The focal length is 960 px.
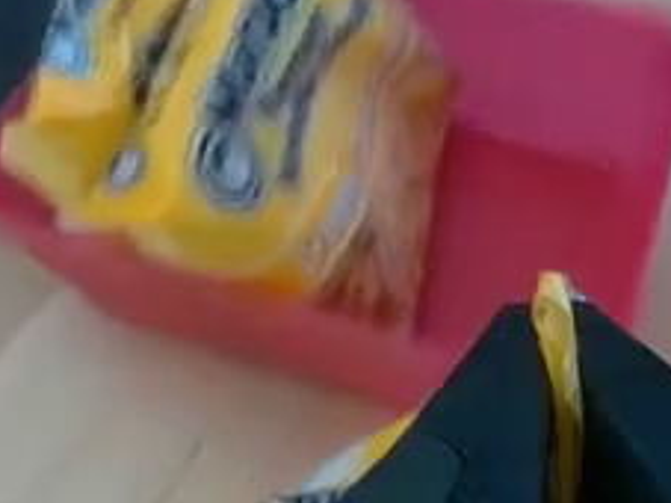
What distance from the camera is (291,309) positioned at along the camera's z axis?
250 mm

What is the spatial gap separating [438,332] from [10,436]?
0.437 feet

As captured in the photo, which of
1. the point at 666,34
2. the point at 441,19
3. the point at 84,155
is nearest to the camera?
the point at 84,155

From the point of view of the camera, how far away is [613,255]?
309 millimetres

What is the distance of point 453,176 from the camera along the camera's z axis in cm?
33.3

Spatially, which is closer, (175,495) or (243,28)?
(243,28)

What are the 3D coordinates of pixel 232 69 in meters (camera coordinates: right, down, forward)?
(-0.025, -0.046, 0.242)

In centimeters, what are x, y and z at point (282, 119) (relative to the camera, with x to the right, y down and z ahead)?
(-1.3, -3.5, 25.0)

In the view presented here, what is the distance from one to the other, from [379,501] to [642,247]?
0.26m

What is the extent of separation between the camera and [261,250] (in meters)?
0.24

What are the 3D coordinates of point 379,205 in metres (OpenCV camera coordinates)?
(0.014, -0.014, 0.280)

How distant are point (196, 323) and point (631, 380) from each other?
217 mm

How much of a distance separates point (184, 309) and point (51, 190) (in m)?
0.06

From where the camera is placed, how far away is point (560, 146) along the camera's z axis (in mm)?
330

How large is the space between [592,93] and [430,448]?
25.4 centimetres

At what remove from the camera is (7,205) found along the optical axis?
0.888 feet

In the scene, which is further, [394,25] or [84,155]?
[394,25]

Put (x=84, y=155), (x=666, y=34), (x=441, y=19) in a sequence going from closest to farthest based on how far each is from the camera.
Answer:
(x=84, y=155) < (x=666, y=34) < (x=441, y=19)

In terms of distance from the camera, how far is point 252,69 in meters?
0.25

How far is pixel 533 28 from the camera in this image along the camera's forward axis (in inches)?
11.51

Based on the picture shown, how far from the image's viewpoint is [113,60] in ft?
0.79

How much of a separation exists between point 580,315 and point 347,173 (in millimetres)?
172

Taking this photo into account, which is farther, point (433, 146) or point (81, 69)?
point (433, 146)
